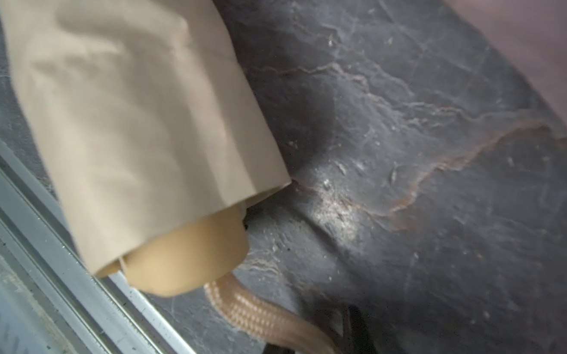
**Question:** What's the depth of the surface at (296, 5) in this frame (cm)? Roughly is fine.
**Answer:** About 9 cm

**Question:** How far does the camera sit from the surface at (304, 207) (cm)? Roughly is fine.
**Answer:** About 10 cm

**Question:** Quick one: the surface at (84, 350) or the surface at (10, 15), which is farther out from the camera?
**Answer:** The surface at (84, 350)

